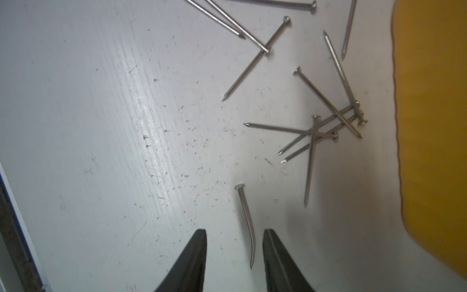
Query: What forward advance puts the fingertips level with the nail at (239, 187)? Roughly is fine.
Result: It's 2 inches.
